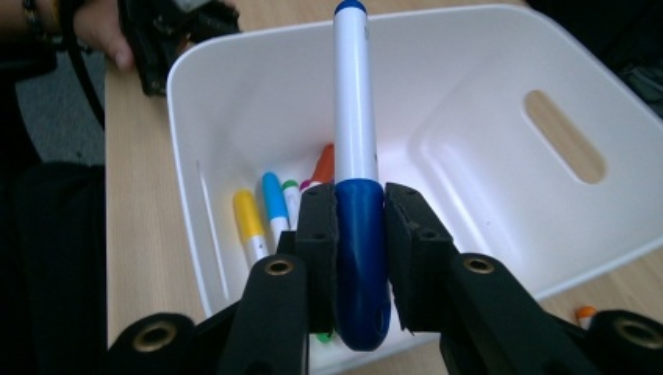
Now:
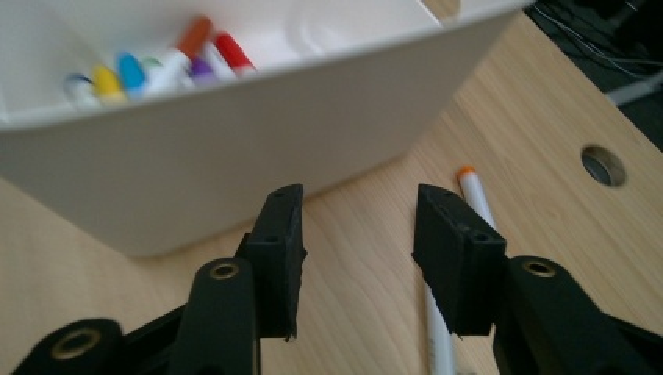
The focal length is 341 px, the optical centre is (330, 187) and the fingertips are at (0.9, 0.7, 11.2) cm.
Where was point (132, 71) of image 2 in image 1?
[275, 192]
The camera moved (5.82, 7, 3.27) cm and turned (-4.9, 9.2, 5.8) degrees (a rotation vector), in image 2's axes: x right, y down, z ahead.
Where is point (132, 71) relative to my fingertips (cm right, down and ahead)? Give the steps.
Match in image 1: (275, 192)
Lens distortion: small
Corrected for the turn = (275, 192) rotated by (4.9, -9.2, -5.8) degrees = (216, 171)
Disparity in y = 171 − 71 = 100 px
Pixels from centre = 171 − 187 = -16 px
Depth = (focal length × move down − pixels from centre × move ahead) ÷ disparity = (341 × 7 − (-16) × 3.27) ÷ 100 = (2387 − (-52.32)) ÷ 100 = 2439.32 ÷ 100 = 24.4 cm
Right of the camera ≈ -14.4 cm
Down from the camera ≈ -8.4 cm
From the fingertips = (right, down, depth) − fingertips = (-14.4, -8.4, 24.4) − (0.9, 0.7, 11.2) = (-15.3, -9.1, 13.2) cm
Would the fingertips close on that exact spot? no
